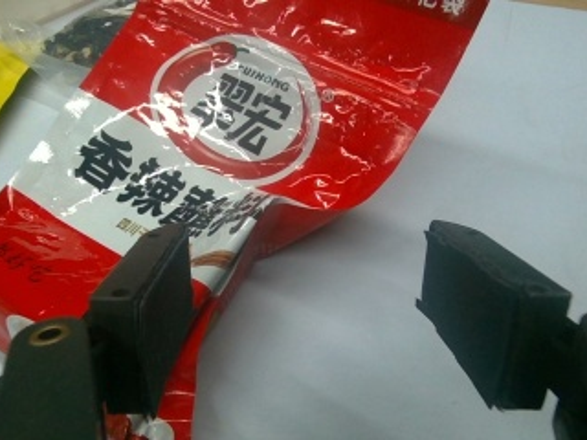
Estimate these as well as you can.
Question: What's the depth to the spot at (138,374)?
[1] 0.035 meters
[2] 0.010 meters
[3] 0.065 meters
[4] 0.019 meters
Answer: [3] 0.065 meters

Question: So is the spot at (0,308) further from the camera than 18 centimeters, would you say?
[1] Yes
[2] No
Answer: [2] No

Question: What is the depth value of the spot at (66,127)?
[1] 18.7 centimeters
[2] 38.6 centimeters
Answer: [1] 18.7 centimeters

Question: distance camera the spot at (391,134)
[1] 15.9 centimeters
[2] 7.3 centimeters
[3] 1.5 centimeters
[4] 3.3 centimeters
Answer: [1] 15.9 centimeters

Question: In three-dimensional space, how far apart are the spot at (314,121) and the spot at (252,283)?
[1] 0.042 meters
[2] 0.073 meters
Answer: [2] 0.073 meters

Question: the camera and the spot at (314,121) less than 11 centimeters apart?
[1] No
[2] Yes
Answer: [1] No

